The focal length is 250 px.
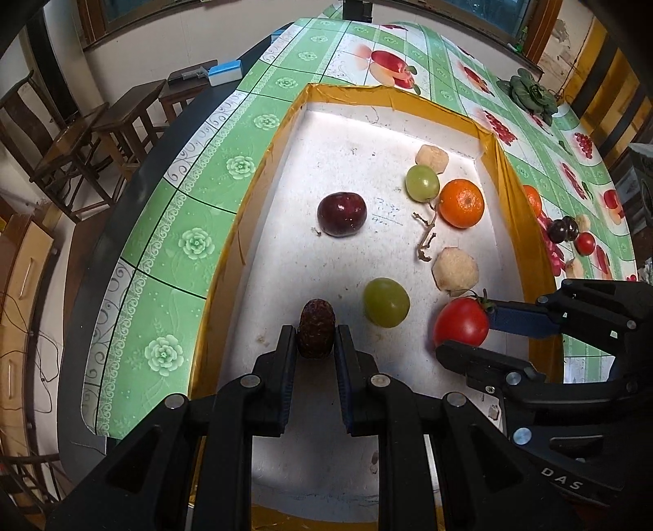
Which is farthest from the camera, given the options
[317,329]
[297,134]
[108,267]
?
[297,134]

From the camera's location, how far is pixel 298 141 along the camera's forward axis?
0.604 feet

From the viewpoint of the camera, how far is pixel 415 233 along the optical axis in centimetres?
16.3

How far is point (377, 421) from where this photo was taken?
0.065 meters

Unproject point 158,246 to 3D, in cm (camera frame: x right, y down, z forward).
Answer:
(-9.1, -1.3, 12.7)

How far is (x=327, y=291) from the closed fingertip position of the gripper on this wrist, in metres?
0.025

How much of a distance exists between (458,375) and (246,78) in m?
0.312

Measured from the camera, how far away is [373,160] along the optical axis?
0.186m

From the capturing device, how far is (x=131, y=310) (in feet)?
0.354

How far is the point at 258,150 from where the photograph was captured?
0.177m

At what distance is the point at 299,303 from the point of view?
0.137 meters

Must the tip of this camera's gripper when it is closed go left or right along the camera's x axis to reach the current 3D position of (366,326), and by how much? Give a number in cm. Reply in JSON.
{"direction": "right", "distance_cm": 2.9}

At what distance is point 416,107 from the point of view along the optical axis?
177 mm

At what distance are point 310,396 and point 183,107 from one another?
1.481m

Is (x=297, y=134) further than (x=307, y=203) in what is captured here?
Yes

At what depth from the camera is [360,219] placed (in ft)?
0.460

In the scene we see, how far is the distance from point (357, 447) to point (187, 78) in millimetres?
1295

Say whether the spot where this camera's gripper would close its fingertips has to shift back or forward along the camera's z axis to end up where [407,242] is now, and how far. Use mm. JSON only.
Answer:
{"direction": "forward", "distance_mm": 29}

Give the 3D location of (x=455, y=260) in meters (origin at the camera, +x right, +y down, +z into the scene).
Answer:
(0.088, -0.004, 0.139)

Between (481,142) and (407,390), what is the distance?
237mm

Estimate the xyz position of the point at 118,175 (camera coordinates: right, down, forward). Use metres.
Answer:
(-1.169, -0.549, 1.092)

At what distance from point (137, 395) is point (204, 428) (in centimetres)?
7.1

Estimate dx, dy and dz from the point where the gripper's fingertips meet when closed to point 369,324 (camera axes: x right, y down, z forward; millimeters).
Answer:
(31, -3, 5)

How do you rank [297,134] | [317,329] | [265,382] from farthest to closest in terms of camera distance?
[297,134] → [317,329] → [265,382]

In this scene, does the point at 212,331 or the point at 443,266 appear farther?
the point at 443,266

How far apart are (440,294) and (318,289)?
0.079 meters

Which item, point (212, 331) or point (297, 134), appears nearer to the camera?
point (212, 331)
